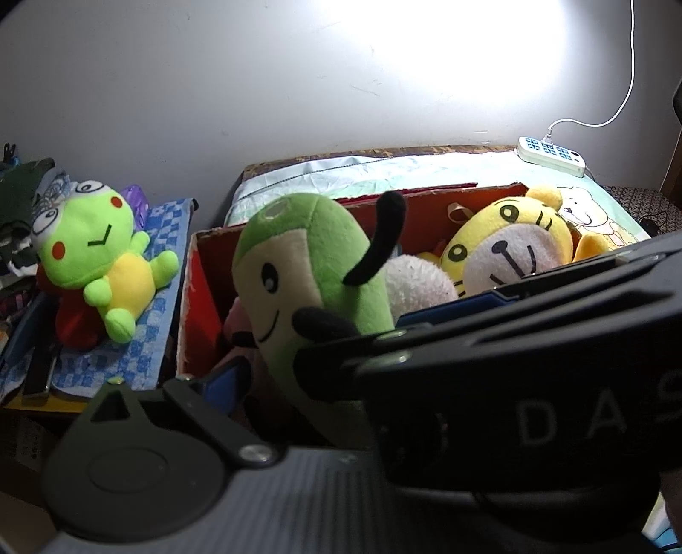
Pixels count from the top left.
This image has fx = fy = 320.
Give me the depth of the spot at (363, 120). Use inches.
23.6 inches, roughly.
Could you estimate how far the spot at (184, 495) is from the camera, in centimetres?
I'd say 4.3 centimetres.
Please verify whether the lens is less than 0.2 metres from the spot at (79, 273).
No
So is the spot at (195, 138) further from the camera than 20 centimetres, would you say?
Yes
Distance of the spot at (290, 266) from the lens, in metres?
I'd say 0.129 metres.
